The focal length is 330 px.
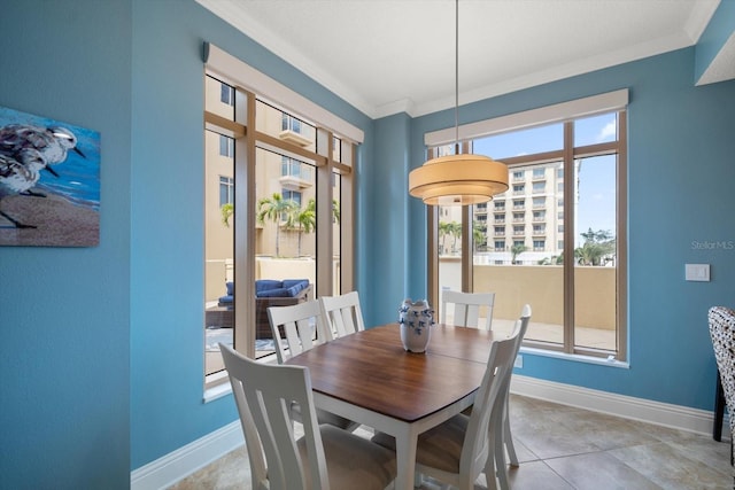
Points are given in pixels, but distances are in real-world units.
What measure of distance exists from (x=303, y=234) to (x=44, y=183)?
2.11 m

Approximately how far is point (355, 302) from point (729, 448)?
2614 mm

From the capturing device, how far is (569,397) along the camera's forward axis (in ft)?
8.96

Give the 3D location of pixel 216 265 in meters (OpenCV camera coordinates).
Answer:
(-1.10, 0.15, 2.37)

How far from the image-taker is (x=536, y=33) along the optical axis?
2369mm

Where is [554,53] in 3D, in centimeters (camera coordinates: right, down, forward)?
(150, -154, 261)

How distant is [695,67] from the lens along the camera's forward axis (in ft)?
7.62

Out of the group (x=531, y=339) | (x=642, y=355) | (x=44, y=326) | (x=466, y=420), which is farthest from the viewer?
(x=531, y=339)

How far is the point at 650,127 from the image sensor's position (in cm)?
249

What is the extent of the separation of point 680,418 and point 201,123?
12.7 ft

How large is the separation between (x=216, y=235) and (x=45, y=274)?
3.65ft

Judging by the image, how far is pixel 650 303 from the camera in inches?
97.3

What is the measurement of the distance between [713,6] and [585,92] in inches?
32.6

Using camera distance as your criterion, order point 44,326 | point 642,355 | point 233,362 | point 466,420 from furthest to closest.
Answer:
point 642,355
point 466,420
point 44,326
point 233,362

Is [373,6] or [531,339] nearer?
[373,6]

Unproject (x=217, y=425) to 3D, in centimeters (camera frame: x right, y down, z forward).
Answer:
(-97, 116, 210)

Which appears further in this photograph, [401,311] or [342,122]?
[342,122]

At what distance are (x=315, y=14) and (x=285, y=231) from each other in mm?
1741

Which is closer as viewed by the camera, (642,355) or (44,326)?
(44,326)

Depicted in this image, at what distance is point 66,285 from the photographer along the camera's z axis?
127cm

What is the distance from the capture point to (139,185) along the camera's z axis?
1.72m

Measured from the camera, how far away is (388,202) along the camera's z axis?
3.56 metres

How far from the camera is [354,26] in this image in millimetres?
2297
